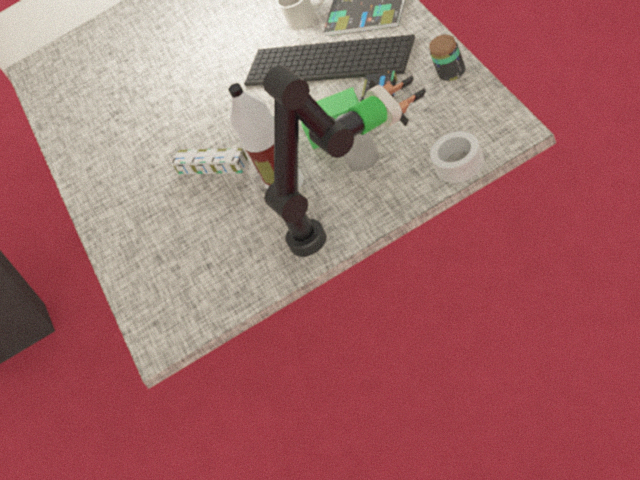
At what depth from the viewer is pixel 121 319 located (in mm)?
2792

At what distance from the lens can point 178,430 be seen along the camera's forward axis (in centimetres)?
336.2

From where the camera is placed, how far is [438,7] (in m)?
4.147

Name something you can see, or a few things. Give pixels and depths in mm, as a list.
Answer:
- keyboard [334,59]: 3101 mm
- bottle [255,131]: 2714 mm

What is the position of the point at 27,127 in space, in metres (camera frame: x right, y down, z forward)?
(-1.058, -0.407, 4.516)

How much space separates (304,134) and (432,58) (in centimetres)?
35.4

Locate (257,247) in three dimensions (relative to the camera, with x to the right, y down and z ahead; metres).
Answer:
(-0.140, 0.017, 2.791)

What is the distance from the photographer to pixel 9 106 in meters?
4.643

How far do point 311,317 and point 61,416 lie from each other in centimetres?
77.0

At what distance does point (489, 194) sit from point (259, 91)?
30.55 inches

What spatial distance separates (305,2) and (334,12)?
8.0cm

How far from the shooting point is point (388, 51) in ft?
10.001

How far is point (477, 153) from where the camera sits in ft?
8.801

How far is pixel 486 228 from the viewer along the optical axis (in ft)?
11.314

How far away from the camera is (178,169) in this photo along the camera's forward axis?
119.37 inches

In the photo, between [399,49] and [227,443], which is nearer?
[399,49]

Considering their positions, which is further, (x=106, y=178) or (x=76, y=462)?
(x=76, y=462)

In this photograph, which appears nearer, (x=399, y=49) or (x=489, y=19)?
(x=399, y=49)
